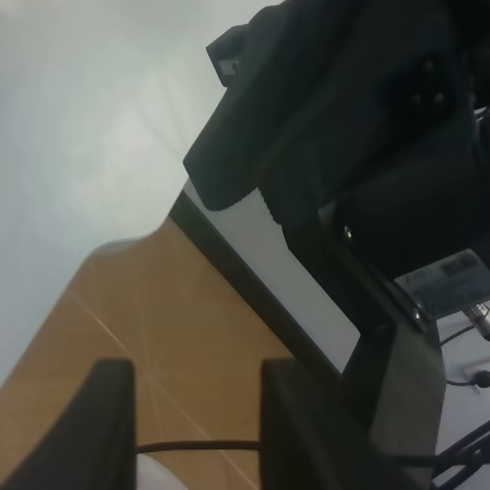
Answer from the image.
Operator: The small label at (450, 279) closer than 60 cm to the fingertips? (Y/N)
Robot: Y
